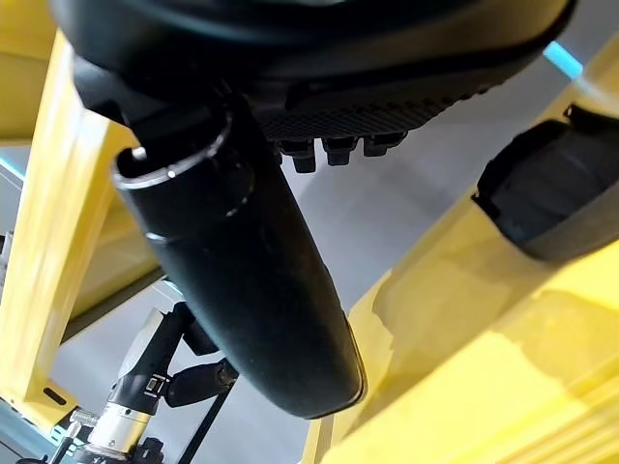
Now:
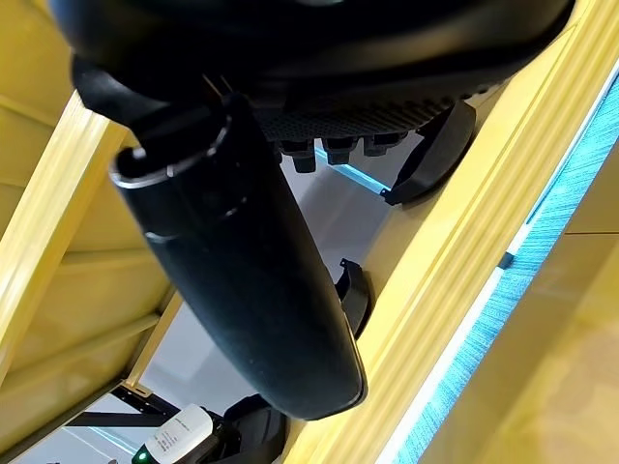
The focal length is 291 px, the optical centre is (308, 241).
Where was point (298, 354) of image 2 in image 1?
on the gripper
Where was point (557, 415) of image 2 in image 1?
out of view
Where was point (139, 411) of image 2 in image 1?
hidden
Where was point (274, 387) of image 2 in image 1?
on the gripper
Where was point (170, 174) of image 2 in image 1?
on the gripper
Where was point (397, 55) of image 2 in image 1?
on the gripper
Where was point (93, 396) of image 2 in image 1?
hidden
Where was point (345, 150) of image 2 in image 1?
on the gripper
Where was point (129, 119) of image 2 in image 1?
on the gripper
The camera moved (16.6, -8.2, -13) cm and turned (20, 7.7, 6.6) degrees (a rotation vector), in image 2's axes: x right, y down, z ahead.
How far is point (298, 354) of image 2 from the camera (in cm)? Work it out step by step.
In image 1: it moves with the camera, so can't triangulate
Depth by eye ≈ 7.2 cm
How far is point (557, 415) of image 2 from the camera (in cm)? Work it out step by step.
In image 1: out of view, so can't triangulate
Depth by eye ≈ 51.6 cm
